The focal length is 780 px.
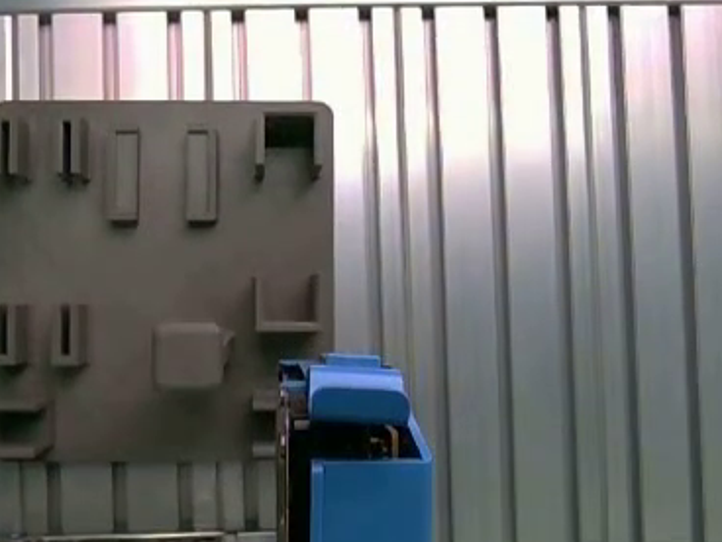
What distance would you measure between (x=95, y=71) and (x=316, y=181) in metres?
0.15

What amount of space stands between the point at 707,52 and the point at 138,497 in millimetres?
453

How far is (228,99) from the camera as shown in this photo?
476mm

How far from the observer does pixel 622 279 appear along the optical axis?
0.50 meters

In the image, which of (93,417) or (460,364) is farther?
(460,364)

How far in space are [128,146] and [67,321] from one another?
10.9cm

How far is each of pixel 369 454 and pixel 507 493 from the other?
384 mm

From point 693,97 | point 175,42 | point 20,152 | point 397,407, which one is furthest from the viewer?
point 693,97

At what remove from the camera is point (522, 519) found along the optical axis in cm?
48.4

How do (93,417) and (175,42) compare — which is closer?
(93,417)

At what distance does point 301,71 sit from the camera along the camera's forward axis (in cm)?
48.4

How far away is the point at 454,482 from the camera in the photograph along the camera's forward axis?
480mm

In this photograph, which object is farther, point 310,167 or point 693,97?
point 693,97

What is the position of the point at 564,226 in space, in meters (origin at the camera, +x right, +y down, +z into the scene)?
(0.126, -0.027, 0.499)

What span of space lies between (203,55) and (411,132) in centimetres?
13.7

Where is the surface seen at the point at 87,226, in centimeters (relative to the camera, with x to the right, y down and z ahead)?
(-16.3, -2.6, 45.1)

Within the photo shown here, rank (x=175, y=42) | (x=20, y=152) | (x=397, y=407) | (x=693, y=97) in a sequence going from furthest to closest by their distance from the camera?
(x=693, y=97) → (x=175, y=42) → (x=20, y=152) → (x=397, y=407)

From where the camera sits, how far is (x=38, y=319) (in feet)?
1.45

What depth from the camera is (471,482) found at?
0.48 m

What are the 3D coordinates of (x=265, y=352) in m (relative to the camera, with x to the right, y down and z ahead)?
(-0.058, 0.049, 0.463)

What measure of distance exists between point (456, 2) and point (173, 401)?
302mm

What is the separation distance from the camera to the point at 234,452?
1.503 ft

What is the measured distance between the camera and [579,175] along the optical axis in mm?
502
